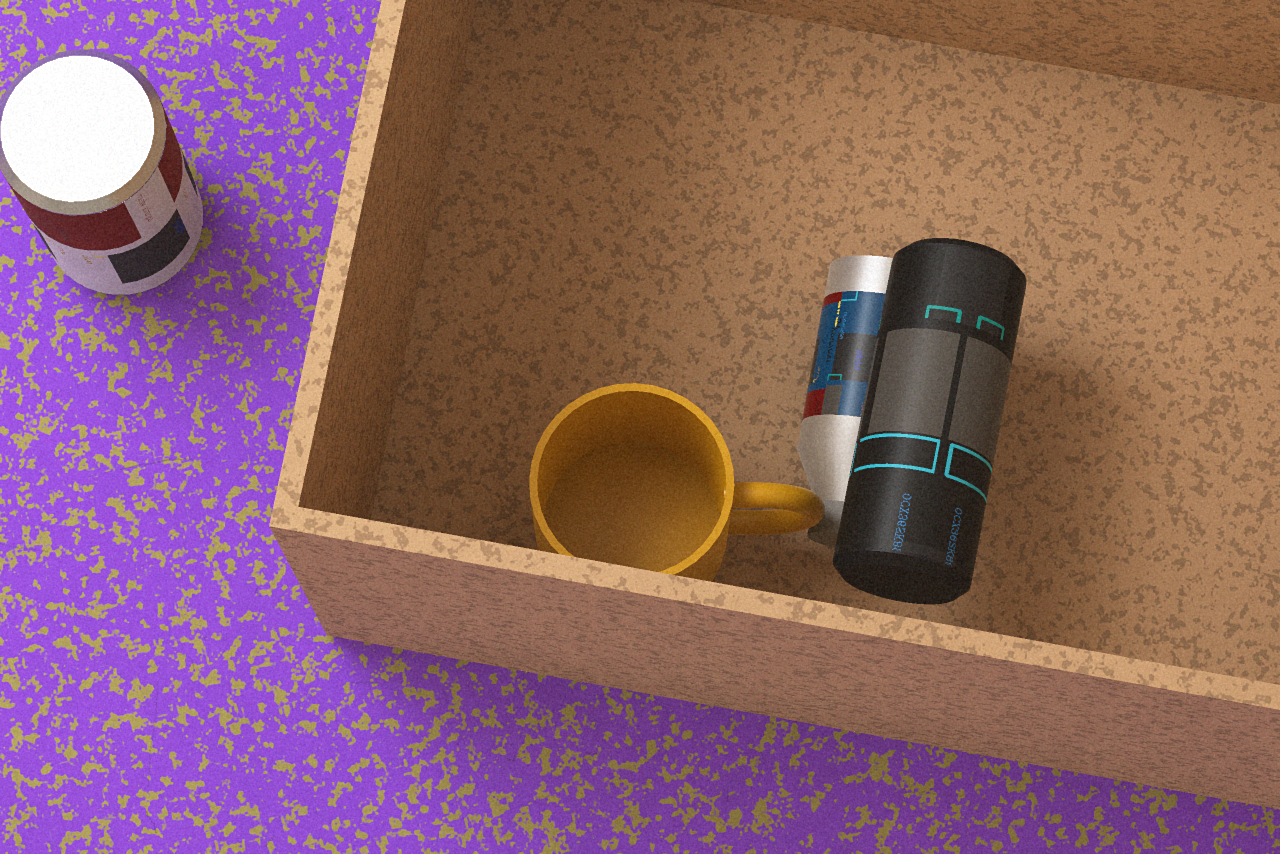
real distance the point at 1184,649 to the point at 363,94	0.42 meters.
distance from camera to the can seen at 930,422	1.25 meters.
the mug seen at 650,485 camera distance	1.35 meters.
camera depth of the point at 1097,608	1.34 meters.
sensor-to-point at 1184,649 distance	1.34 meters.
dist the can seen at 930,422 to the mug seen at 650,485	0.14 meters.
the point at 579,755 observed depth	1.33 meters.
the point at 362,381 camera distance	1.24 meters.
